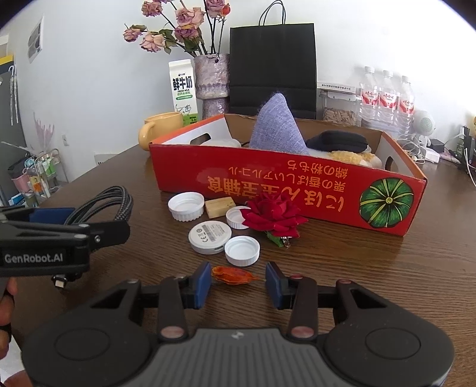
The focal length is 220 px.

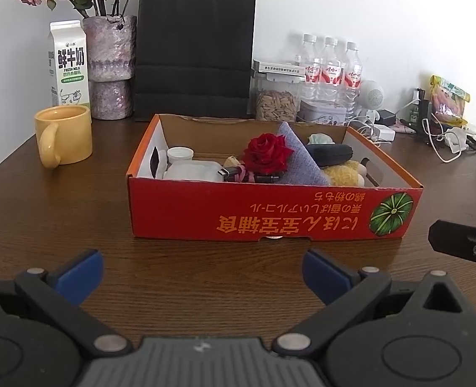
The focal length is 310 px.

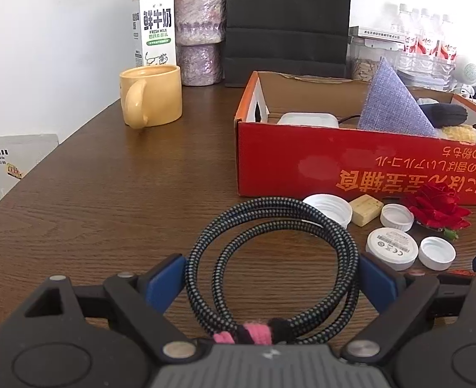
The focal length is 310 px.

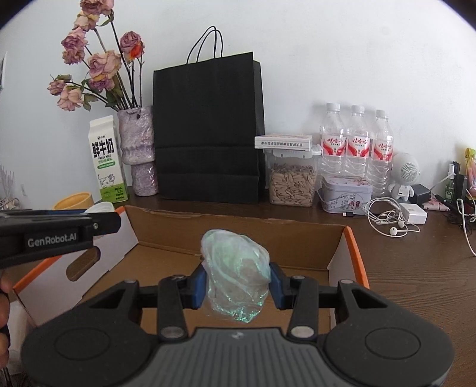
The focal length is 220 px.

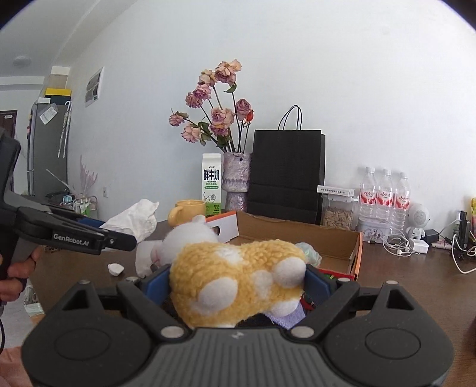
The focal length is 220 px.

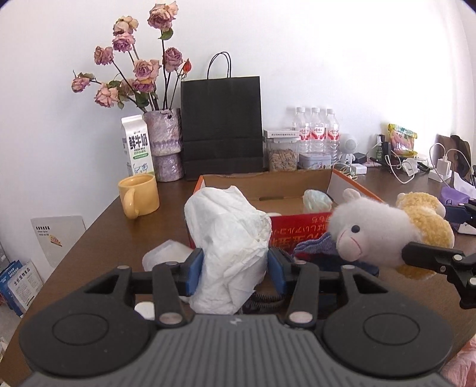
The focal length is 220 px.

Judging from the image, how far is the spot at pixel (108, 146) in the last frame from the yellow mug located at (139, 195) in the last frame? 17.9 inches.
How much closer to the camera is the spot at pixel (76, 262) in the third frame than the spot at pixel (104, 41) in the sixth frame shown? 14.8 inches.
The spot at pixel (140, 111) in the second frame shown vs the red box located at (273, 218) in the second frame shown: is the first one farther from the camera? Yes.
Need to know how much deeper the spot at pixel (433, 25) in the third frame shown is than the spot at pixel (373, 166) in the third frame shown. 13.2 inches.
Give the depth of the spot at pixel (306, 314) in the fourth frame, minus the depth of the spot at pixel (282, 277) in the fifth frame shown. -1.9 inches.
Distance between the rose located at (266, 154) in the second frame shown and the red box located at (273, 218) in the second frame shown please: 3.3 inches.
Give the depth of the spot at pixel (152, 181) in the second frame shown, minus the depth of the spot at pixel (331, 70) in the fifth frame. -14.8 inches.
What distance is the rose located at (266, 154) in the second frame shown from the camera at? 14.2 inches.
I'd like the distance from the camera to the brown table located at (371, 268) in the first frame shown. 6.6 inches.
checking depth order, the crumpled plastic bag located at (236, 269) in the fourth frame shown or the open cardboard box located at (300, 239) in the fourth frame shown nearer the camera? The crumpled plastic bag.
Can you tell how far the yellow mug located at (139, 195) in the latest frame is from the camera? 18.3 inches.
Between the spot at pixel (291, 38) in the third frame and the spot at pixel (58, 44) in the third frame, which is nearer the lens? The spot at pixel (291, 38) in the third frame.
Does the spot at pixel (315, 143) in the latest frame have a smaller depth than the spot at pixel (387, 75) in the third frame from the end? No.
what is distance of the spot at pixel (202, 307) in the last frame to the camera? 4.8 inches.
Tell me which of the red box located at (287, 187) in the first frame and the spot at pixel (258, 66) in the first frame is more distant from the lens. The spot at pixel (258, 66) in the first frame.
